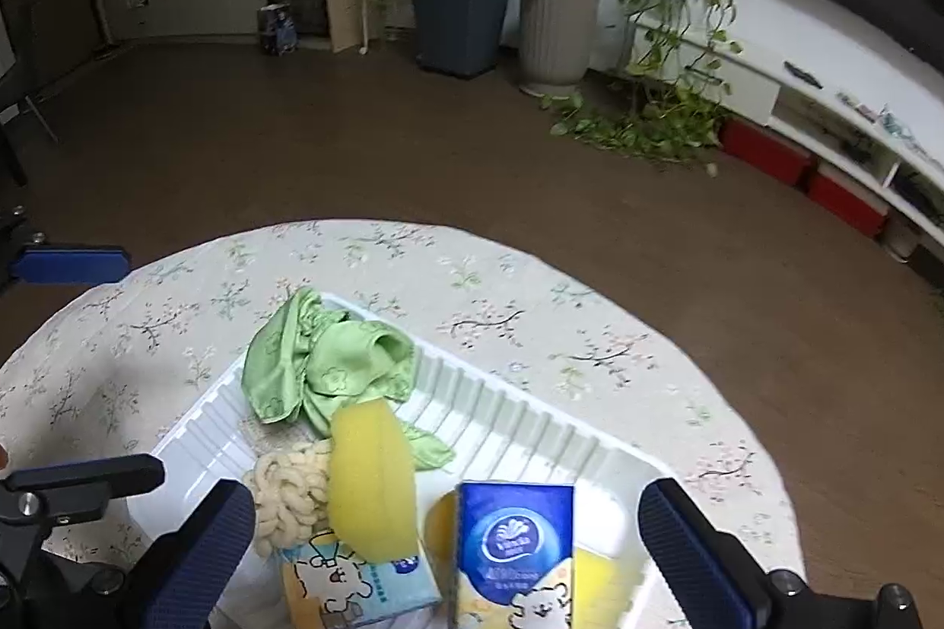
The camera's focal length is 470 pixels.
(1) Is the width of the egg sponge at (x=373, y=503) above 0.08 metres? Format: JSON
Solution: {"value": false}
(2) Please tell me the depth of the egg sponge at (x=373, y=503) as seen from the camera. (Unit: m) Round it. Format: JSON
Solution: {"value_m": 0.18}
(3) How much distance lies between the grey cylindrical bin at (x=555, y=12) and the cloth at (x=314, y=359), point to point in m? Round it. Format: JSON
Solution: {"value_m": 1.54}
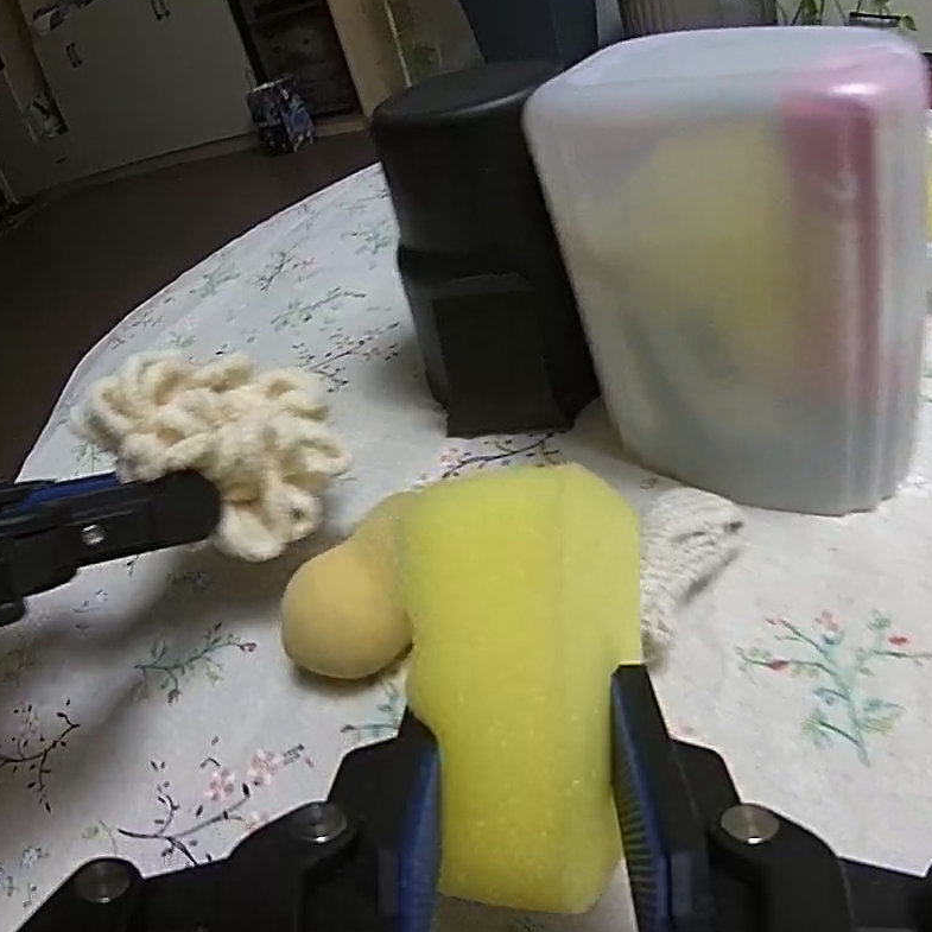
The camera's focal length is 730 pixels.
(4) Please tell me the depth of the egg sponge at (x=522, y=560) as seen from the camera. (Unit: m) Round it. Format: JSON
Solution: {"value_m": 0.10}
